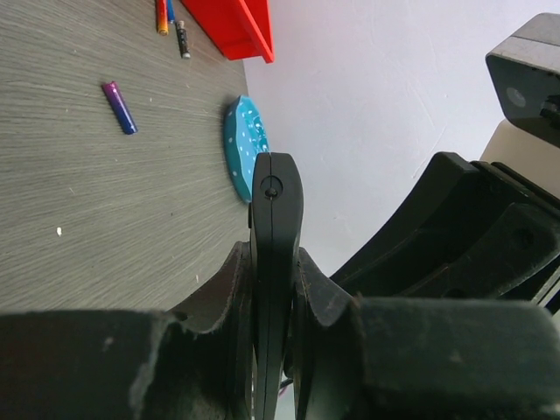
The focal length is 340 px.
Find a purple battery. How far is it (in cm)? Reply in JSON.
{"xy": [111, 89], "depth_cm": 26.9}
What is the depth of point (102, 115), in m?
0.266
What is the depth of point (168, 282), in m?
0.325
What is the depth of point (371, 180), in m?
0.716
